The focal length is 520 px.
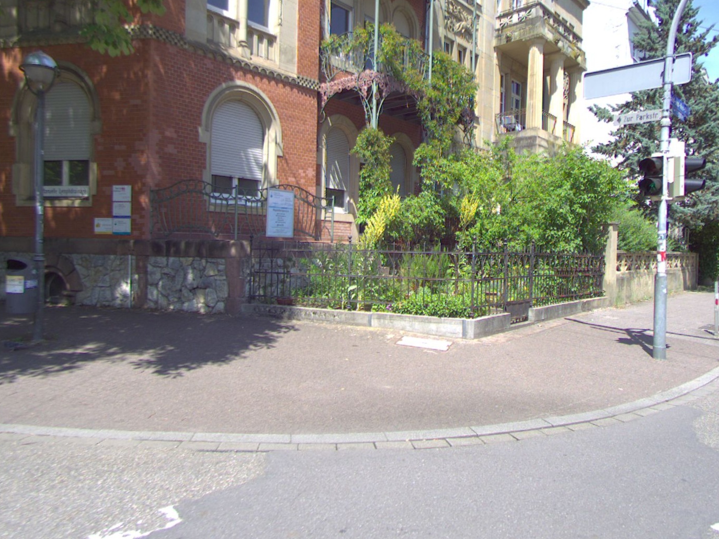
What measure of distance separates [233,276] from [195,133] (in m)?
3.32

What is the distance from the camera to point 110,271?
401 inches

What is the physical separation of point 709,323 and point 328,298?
25.3 ft

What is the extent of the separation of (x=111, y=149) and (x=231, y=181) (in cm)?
253

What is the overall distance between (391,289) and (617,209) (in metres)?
9.23

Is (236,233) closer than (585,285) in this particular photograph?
Yes

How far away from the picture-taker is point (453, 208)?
1374 centimetres

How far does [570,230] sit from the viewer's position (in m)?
11.4

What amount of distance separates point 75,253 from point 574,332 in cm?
953

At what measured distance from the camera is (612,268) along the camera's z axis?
12640 millimetres

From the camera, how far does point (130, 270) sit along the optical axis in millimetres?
10157

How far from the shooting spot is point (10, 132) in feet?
34.8

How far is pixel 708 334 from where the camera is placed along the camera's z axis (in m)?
9.39

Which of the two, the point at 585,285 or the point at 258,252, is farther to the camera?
the point at 585,285

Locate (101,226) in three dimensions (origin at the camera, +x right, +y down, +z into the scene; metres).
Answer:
(-5.08, -0.83, 10.27)

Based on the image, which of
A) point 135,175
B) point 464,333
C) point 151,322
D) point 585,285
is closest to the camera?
point 464,333

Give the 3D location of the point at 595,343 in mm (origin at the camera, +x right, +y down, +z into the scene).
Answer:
(3687, 1102, 8114)

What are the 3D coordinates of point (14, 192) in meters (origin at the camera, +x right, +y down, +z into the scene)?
(-7.09, -1.53, 10.67)

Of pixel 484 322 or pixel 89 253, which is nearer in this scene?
pixel 484 322

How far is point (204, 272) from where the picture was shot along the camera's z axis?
9603 millimetres

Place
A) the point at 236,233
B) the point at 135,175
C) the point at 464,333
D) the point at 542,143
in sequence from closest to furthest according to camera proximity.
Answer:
the point at 464,333
the point at 236,233
the point at 135,175
the point at 542,143

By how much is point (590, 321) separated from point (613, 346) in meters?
2.25

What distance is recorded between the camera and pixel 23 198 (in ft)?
35.3
